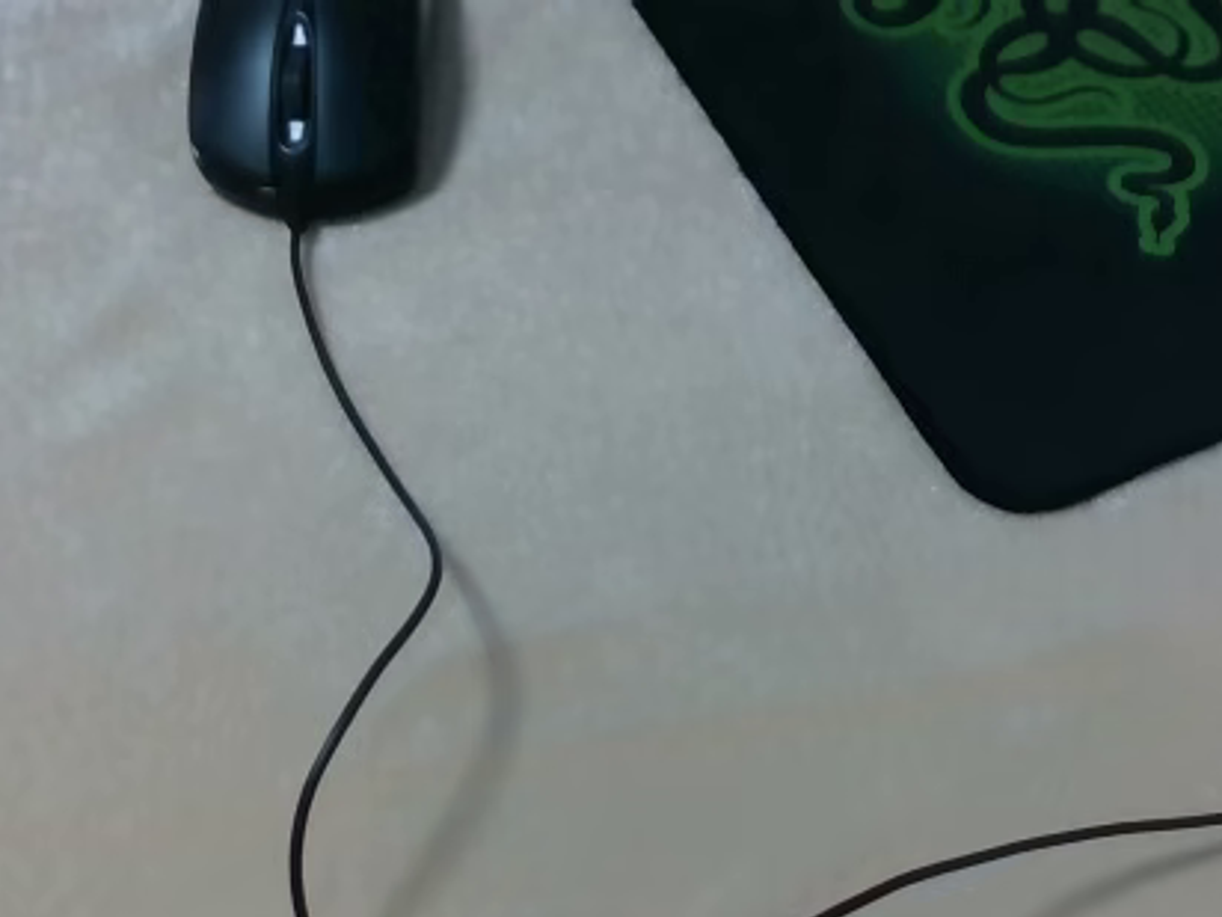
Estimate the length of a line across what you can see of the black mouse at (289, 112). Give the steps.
Actual size ~ 5.7 cm
Opposite edges: (191, 112), (419, 112)
Size in pixels = 419 - 191 = 228 px
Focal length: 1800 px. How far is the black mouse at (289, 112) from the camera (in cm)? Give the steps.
Depth = focal length * actual size / size in pixels = 1800 * 5.7 / 228 = 45.0 cm
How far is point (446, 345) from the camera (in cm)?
44.3
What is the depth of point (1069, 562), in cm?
41.1
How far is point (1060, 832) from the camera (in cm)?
37.6
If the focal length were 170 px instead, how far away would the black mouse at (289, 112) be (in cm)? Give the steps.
Depth = focal length * actual size / size in pixels = 170 * 5.7 / 228 = 4.2 cm
